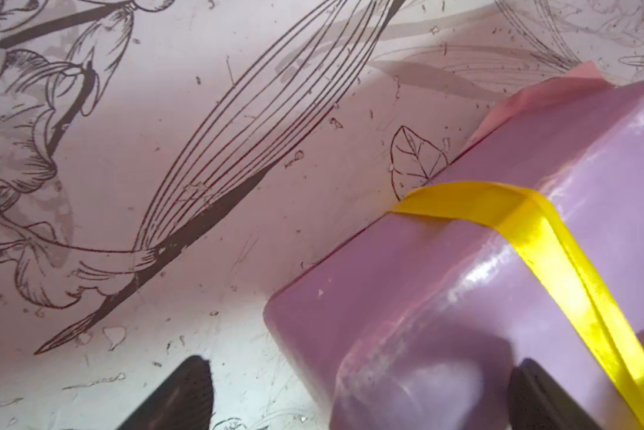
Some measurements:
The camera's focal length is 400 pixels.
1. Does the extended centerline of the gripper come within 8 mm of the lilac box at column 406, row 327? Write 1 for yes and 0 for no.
0
